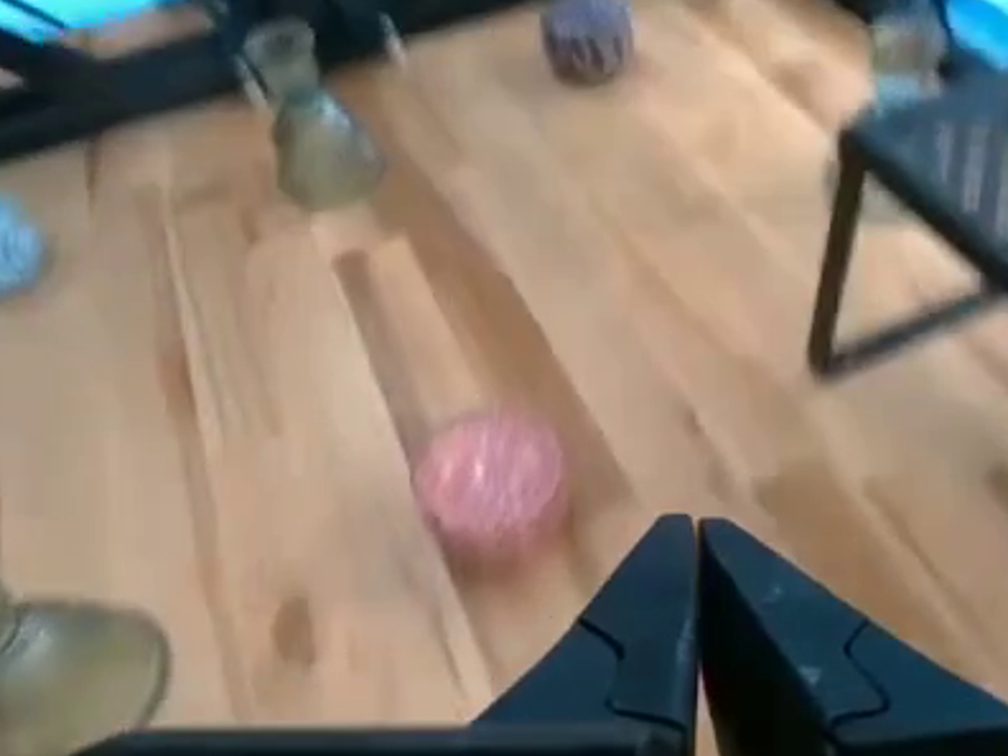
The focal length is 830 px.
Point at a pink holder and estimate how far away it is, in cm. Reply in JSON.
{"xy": [487, 479], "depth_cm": 33.2}
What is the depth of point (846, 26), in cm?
60.1
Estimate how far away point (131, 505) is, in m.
0.386
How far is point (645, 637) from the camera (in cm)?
7.1
